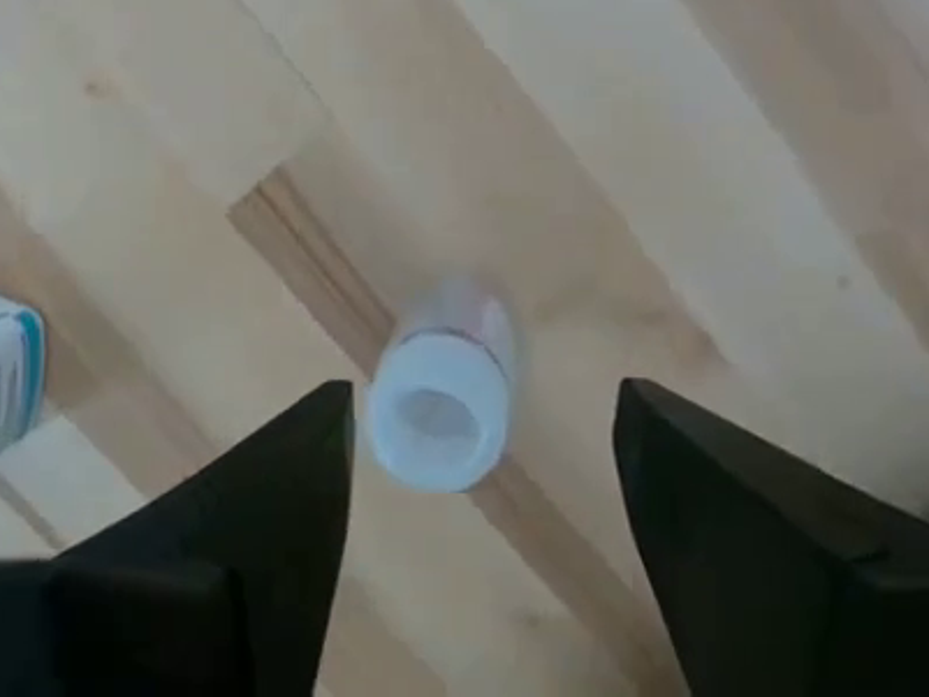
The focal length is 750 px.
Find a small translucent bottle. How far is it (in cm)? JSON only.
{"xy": [439, 404], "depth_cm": 14.8}
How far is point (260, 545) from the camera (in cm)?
6.2
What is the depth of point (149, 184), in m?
0.21
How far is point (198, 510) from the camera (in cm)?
6.7
